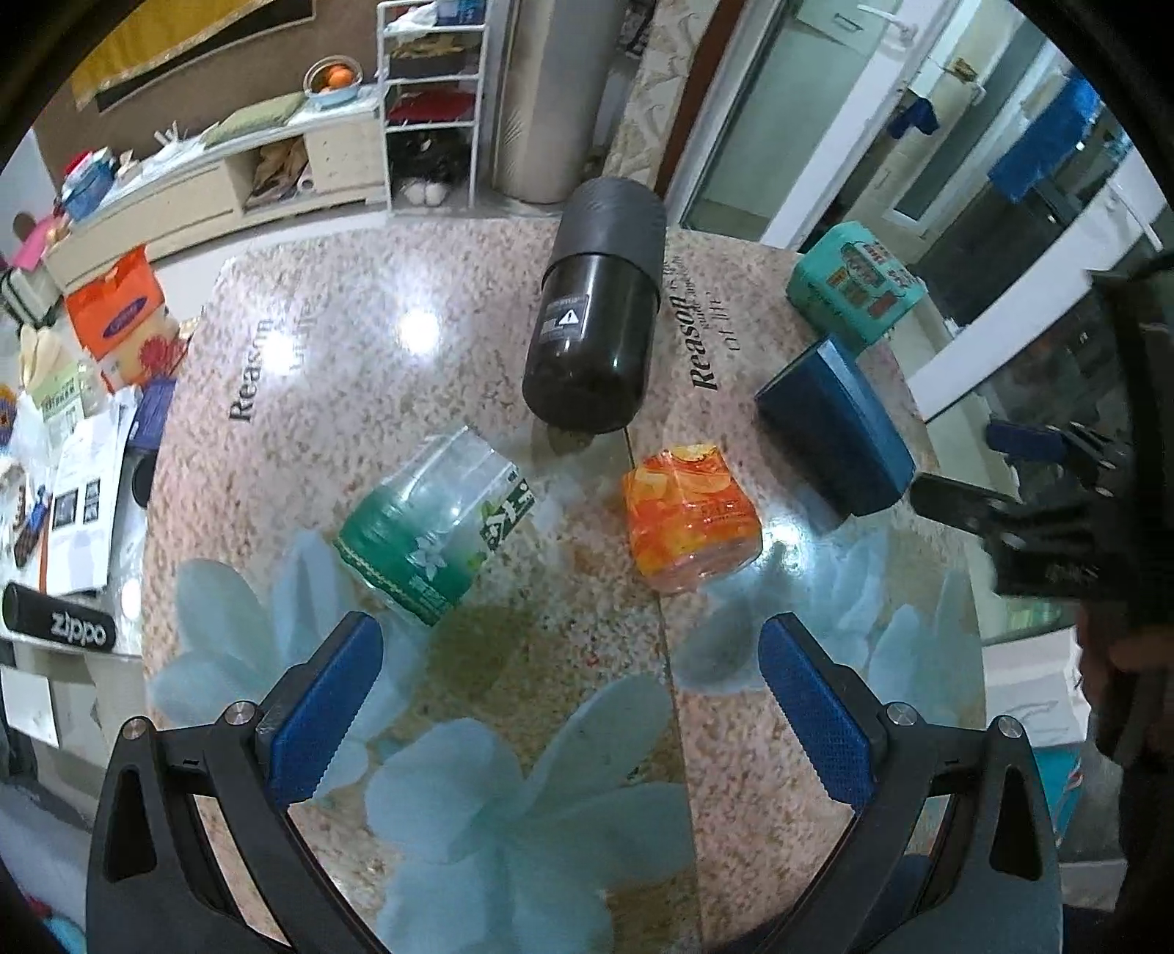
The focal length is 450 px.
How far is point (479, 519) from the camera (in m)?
0.183
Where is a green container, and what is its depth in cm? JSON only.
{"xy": [434, 517], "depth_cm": 17.4}
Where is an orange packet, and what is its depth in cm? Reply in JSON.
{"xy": [690, 514], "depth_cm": 19.6}
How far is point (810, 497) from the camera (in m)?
0.287
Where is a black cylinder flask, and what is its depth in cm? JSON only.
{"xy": [594, 309], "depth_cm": 22.0}
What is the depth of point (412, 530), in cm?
16.9
